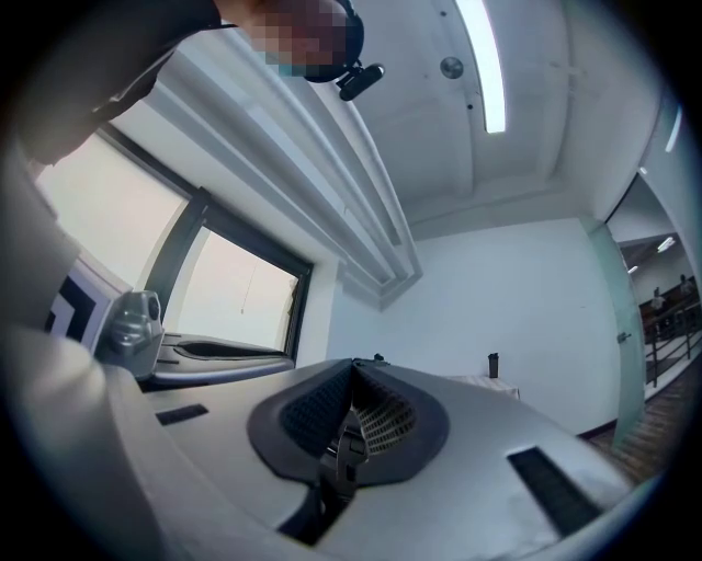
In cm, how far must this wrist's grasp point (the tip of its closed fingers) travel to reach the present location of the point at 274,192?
99.1

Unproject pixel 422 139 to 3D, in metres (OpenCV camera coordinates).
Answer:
(0.831, -1.644, 1.533)

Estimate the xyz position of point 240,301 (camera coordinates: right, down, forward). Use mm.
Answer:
(-692, 146, 908)

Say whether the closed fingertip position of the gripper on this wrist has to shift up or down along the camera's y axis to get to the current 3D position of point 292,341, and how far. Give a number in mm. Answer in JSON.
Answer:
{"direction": "down", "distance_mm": 397}

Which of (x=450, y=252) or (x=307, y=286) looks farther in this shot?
(x=450, y=252)

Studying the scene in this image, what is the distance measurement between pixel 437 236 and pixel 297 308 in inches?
76.92

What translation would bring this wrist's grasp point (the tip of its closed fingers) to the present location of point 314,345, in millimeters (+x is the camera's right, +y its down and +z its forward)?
(-249, 397, 940)

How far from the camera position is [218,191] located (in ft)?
2.319

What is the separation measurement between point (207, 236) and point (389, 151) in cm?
211.0

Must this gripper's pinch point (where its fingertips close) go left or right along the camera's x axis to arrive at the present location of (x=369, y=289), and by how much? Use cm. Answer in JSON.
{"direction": "right", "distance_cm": 18.8}

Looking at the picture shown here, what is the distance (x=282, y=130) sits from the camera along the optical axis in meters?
0.627

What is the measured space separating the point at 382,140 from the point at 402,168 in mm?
473

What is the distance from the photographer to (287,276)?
124.0 cm

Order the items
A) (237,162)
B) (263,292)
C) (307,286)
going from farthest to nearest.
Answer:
(307,286) → (263,292) → (237,162)

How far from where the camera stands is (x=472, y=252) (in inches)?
67.09

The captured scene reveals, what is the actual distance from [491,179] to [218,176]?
10.370ft

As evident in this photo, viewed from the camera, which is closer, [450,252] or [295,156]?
[295,156]

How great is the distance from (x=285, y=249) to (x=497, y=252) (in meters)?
2.200

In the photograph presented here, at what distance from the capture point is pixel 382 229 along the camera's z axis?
1254mm

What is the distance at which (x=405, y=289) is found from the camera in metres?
1.965

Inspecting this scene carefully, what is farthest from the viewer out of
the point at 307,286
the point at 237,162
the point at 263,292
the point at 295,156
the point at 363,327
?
the point at 363,327

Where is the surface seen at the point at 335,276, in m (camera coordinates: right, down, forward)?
(-0.126, -0.013, 1.188)

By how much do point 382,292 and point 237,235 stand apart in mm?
1695

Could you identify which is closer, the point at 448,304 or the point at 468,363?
the point at 468,363

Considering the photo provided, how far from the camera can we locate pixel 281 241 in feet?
3.618

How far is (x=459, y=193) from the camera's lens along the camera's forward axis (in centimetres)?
207.9

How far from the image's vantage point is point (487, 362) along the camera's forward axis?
123.8 cm
